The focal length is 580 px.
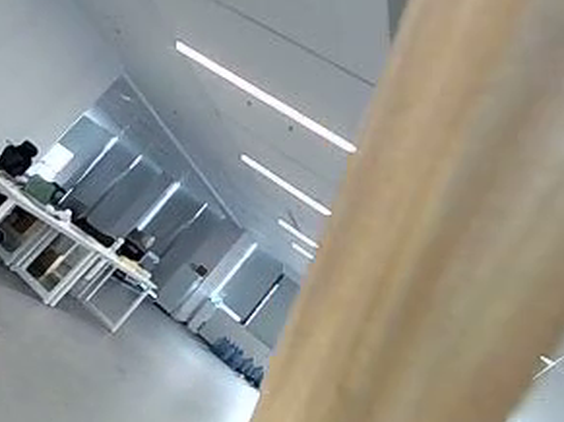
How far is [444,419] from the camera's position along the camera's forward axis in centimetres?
6.9

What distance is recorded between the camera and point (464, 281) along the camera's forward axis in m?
0.058

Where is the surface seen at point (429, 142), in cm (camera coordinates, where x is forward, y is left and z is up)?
(5.7, -1.4, 0.7)

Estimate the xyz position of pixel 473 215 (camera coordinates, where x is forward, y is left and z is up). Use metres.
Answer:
(0.057, -0.019, 0.000)

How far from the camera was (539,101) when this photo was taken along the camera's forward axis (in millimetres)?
53

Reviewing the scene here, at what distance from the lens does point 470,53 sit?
0.179ft

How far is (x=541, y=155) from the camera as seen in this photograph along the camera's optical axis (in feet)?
0.178

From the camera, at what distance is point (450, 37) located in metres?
0.056

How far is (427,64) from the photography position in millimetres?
57

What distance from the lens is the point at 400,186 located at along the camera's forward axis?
2.33 inches

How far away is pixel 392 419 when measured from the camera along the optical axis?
71 mm

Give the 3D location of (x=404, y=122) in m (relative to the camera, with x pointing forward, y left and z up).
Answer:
(0.059, -0.012, 0.009)
